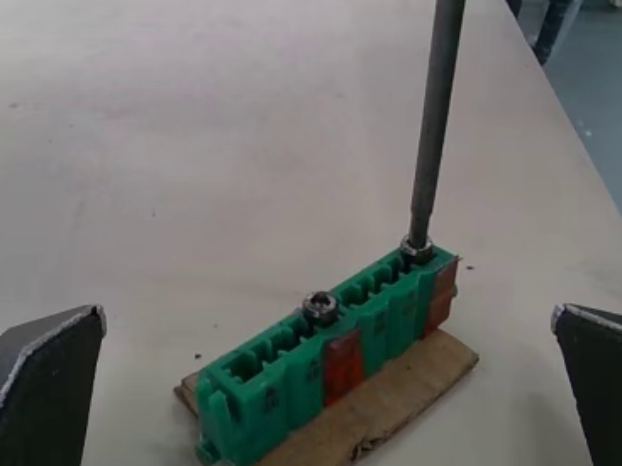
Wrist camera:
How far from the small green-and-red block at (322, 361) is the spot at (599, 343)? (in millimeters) 36 millimeters.
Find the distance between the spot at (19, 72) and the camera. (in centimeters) 17.0 centimeters.
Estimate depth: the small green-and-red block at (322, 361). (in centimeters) 9.3 centimeters.
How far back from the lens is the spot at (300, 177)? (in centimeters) 14.4 centimeters.
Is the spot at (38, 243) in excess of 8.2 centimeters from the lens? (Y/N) Y.
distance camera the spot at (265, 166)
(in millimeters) 146 millimeters.
